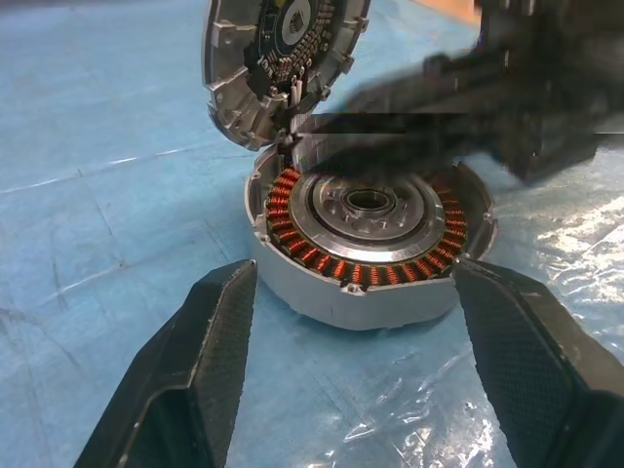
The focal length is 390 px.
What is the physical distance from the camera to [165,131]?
0.215 metres

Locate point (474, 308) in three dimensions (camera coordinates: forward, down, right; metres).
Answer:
(0.091, 0.017, 0.038)

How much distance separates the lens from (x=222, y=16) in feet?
0.315

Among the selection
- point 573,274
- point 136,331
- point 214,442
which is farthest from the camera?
point 573,274

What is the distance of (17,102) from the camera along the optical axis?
229 mm

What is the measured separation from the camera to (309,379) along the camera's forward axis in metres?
0.118

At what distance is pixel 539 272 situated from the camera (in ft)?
0.515

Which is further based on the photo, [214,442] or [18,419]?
[18,419]

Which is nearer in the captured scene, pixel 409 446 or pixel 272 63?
pixel 409 446

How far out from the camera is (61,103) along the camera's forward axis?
9.10 inches

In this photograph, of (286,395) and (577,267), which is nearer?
(286,395)

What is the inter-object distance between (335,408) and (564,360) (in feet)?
0.227

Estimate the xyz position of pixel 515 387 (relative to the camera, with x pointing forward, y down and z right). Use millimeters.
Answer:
(72, 29, 38)

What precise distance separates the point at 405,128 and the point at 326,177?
0.043 m

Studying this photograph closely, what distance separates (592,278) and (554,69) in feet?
0.312

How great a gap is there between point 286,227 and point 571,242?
13.2cm

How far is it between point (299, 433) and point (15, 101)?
25.4 centimetres

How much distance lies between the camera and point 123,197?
17.3 cm

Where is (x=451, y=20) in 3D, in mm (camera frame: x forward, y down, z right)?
(400, -227, 147)

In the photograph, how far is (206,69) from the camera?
0.343ft

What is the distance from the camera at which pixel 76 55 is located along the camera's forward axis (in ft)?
0.930

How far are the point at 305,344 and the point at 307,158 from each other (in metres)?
0.062

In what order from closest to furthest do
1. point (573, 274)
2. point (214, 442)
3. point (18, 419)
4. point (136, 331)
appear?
point (214, 442), point (18, 419), point (136, 331), point (573, 274)
